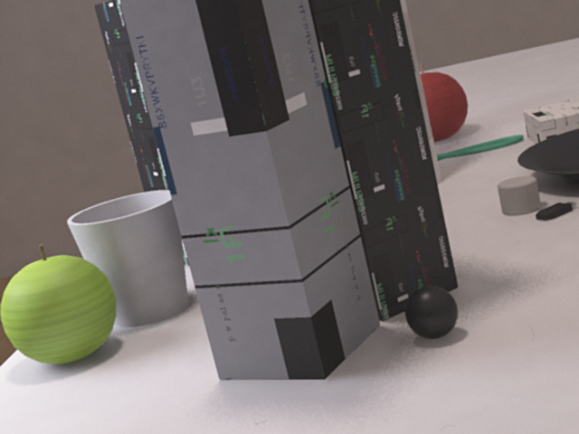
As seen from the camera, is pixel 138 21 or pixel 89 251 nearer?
pixel 138 21

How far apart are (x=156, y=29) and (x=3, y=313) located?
230 mm

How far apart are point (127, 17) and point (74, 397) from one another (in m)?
0.223

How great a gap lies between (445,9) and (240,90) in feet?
10.850

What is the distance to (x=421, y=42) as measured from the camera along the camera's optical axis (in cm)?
374.4

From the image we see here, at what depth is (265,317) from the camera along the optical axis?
560 millimetres

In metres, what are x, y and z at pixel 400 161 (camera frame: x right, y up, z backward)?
(0.064, 0.032, -0.616)

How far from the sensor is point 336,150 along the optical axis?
1.921 ft

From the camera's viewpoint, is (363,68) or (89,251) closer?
(363,68)

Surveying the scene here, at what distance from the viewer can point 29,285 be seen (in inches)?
25.70

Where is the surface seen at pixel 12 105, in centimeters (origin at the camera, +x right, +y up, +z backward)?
(-101.3, 40.8, -387.7)

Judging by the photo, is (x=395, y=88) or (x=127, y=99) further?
(x=127, y=99)

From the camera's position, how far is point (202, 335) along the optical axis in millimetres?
671

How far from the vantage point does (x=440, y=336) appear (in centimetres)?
56.8

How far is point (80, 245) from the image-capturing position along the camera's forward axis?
716mm

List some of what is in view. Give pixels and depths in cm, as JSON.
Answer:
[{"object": "cylinder", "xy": [518, 195], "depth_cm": 76.6}, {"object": "cup", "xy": [137, 254], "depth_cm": 70.2}]

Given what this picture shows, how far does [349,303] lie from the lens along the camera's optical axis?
58.3cm

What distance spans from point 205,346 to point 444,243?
158 mm
